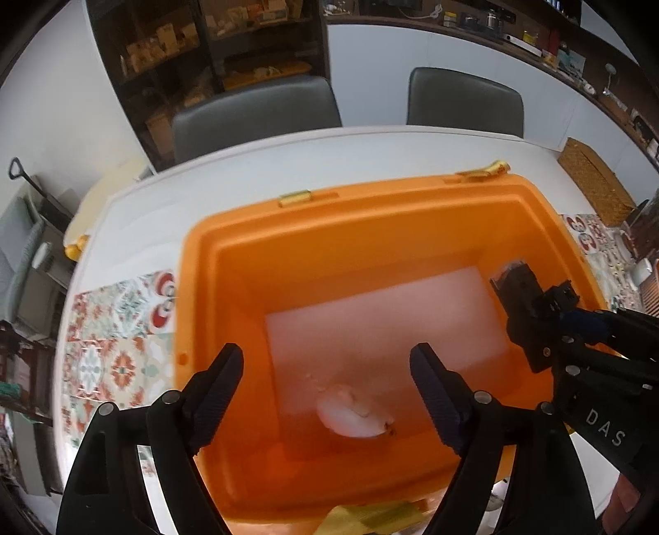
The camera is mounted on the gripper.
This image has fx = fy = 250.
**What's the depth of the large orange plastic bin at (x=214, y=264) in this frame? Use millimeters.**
157

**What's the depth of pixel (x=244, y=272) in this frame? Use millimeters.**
189

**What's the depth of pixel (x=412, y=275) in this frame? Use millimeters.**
257

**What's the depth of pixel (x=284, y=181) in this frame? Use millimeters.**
394

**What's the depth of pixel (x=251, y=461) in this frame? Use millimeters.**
125

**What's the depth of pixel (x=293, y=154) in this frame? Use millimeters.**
434

